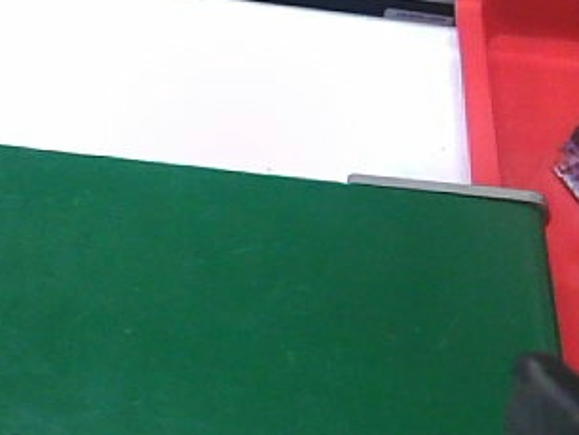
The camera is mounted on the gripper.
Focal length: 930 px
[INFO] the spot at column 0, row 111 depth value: 454 millimetres
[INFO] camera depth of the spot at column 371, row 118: 482 millimetres
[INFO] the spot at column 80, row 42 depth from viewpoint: 486 millimetres
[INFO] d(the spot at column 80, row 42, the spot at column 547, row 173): 247 millimetres
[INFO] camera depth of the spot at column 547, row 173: 470 millimetres
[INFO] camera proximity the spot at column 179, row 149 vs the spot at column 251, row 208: The spot at column 251, row 208
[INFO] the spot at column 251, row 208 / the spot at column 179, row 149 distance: 113 millimetres
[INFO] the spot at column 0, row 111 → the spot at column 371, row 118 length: 187 millimetres
